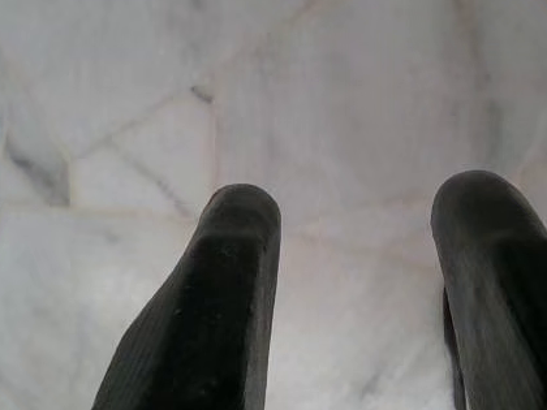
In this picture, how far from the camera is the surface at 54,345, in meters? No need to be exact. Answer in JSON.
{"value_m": 0.72}

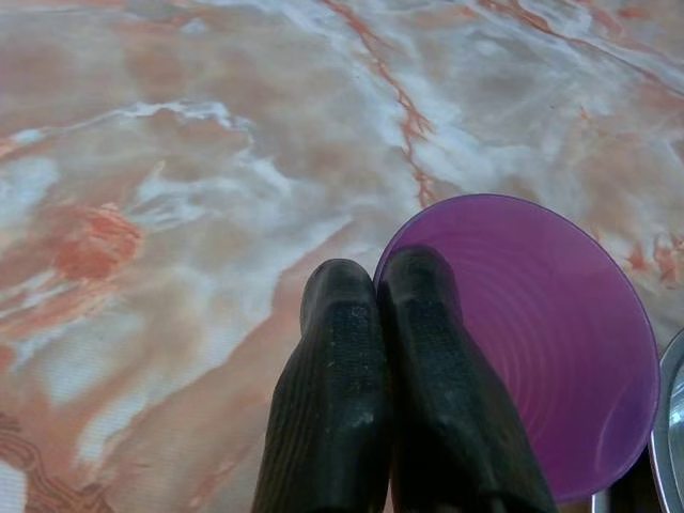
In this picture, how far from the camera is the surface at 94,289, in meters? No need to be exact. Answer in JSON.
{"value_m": 0.19}

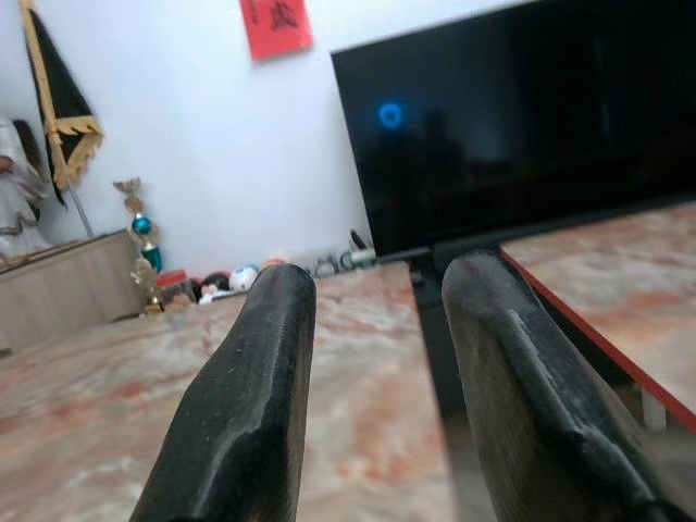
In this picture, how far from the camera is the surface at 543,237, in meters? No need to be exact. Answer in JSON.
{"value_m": 0.87}

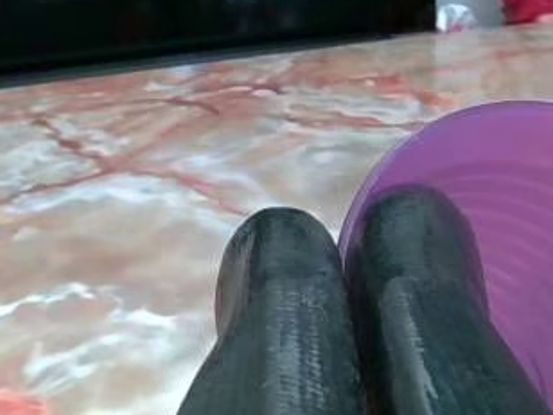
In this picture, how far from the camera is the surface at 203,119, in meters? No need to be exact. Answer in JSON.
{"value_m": 0.70}

